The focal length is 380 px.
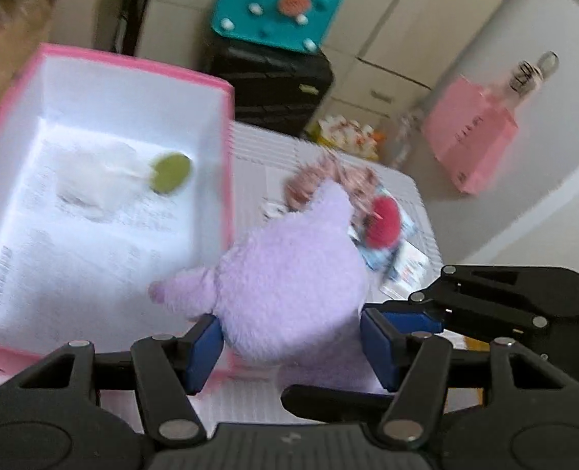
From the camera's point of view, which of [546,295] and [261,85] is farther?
[261,85]

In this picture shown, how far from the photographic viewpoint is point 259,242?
0.153 meters

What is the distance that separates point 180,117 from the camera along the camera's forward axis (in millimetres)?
377

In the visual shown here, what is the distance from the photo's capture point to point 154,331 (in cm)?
30.0

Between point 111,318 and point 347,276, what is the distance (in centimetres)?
22.5

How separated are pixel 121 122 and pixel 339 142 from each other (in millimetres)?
1053

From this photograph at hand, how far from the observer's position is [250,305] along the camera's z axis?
139 mm

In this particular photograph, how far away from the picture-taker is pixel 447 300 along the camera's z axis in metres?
0.168

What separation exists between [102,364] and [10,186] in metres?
0.299

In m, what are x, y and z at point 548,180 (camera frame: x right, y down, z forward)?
(0.664, -0.139, 0.808)

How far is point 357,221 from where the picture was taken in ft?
1.430

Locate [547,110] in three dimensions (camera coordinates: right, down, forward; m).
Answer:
(0.699, -0.336, 0.819)

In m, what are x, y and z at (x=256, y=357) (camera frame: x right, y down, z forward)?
(-0.012, 0.046, 0.137)

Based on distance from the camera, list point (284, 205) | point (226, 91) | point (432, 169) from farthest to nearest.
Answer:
point (432, 169), point (284, 205), point (226, 91)

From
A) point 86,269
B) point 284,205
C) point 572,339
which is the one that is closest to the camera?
point 572,339

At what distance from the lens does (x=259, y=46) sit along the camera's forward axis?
0.878 metres

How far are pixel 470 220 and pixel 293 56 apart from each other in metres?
0.690

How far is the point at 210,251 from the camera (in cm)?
29.8

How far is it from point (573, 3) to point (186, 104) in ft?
3.701

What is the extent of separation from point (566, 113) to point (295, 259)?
3.271 feet

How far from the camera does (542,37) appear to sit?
83.5cm

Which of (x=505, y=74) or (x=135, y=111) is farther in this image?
(x=505, y=74)
